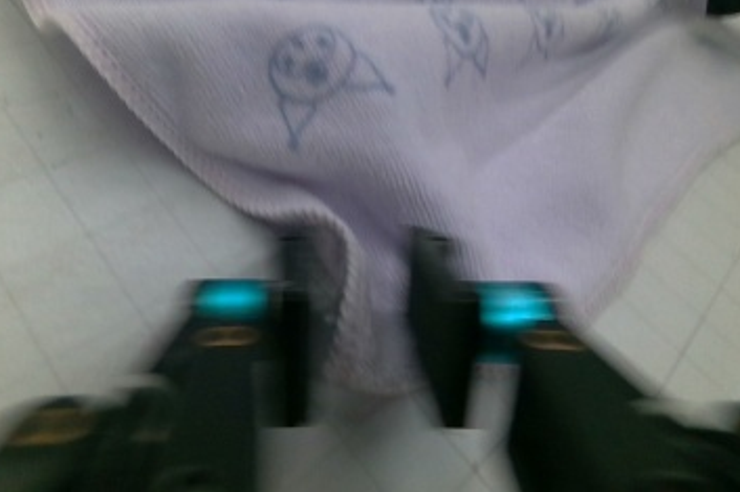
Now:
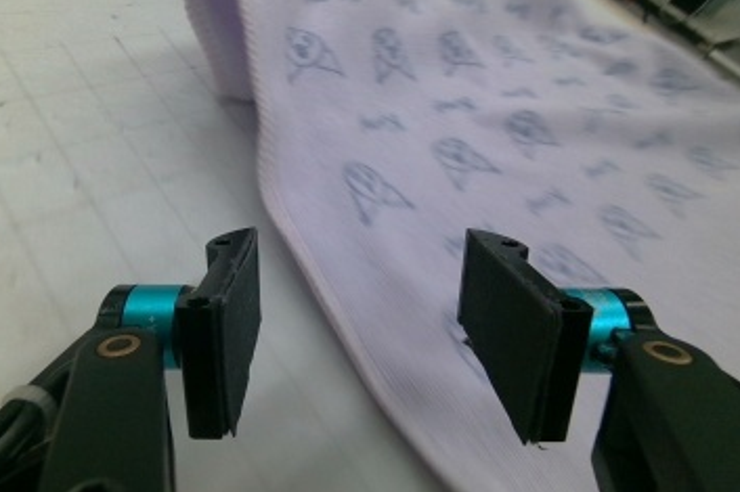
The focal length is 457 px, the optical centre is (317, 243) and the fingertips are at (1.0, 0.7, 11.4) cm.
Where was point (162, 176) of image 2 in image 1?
[54, 161]
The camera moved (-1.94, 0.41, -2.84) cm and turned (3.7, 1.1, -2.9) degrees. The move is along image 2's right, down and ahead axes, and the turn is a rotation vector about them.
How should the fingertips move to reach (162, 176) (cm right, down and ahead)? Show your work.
Same point in image 1: (54, 161)
Lens distortion: small
Corrected for the turn = (54, 161) rotated by (-3.7, -1.1, 2.9) degrees = (49, 177)
Parallax in x = 49 - 162 = -113 px
Pixels from centre = 49 - 317 = -268 px
Depth = (focal length * move right - pixels from centre * move ahead) / parallax = (457 * (-1.94) - (-268) * (-2.84)) / (-113) = (-886.58 - 761.12) / (-113) = -1647.7 / (-113) = 14.6 cm
Right of the camera = (x - centre x) * depth / focal length = (162 - 317) * 14.6 / 457 = -5.0 cm
Down from the camera = (y - centre y) * depth / focal length = (176 - 243) * 14.6 / 457 = -2.1 cm
Offset = (right, down, depth) - fingertips = (-5.0, -2.1, 14.6) - (1.0, 0.7, 11.4) = (-6.0, -2.8, 3.2) cm
Between the fingers? no
